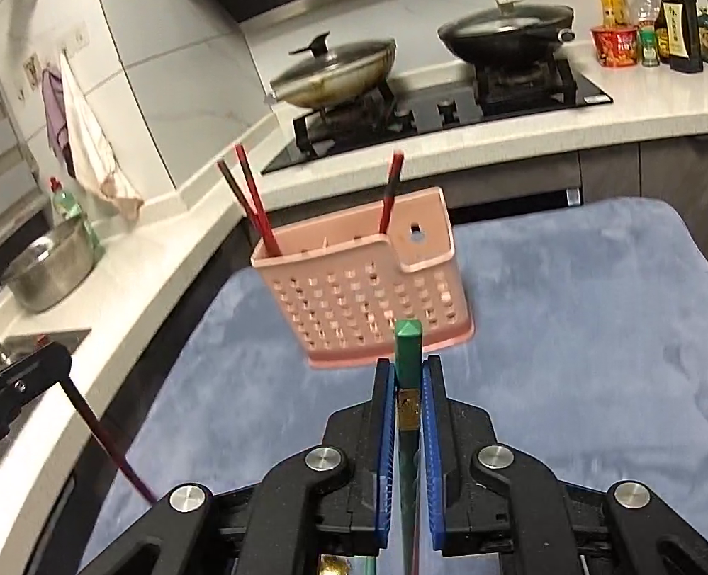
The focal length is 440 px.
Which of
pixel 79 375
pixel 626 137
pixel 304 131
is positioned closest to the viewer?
pixel 79 375

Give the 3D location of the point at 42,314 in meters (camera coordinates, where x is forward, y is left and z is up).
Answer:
(0.799, 0.701, -0.068)

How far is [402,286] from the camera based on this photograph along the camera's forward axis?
1.319 ft

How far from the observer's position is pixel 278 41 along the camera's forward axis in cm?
119.7

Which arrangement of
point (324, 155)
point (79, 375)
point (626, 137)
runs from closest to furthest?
point (79, 375) → point (626, 137) → point (324, 155)

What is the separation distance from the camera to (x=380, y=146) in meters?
0.833

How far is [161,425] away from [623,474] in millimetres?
499

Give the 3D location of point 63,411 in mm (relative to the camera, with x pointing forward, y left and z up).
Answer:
(474, 391, -166)

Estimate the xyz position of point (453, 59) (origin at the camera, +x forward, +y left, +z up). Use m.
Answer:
(1.128, -0.276, 0.660)

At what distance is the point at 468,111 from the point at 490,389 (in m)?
0.671

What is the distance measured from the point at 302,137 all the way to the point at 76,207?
24.69 inches

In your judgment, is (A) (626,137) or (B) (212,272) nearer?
(A) (626,137)

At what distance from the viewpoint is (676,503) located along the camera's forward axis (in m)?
0.224

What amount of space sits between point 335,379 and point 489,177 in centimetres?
48.5

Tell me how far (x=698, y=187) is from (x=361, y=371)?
73.0 cm

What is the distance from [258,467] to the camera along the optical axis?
1.316ft

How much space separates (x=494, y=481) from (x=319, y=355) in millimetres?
413

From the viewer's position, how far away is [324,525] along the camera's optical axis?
2.61 inches

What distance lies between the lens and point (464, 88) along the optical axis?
101.8cm

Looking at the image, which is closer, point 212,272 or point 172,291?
point 172,291

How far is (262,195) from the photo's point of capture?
85.8 cm

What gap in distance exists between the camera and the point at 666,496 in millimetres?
233

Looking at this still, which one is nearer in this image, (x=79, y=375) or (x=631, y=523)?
(x=631, y=523)
